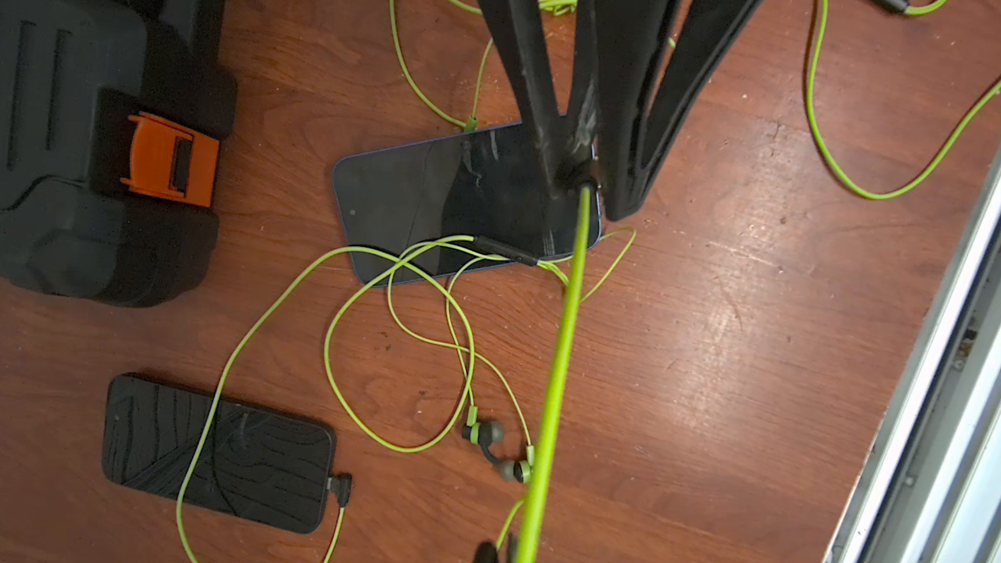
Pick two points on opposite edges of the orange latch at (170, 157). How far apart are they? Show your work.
Actual size ≈ 3.6 cm
Opposite edges: (162, 198), (177, 124)
Size in the image = √((177 − 162)² + (198 − 124)²) = 76 px
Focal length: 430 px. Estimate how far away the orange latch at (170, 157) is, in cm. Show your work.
Distance = focal length × actual size ÷ size in the image = 430 × 3.6 ÷ 76 = 20.4 cm
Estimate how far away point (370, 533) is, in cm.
28.7
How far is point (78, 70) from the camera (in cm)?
19.3
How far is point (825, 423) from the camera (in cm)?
25.3
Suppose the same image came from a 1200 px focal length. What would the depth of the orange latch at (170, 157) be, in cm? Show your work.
Distance = focal length × actual size ÷ size in the image = 1200 × 3.6 ÷ 76 = 56.8 cm
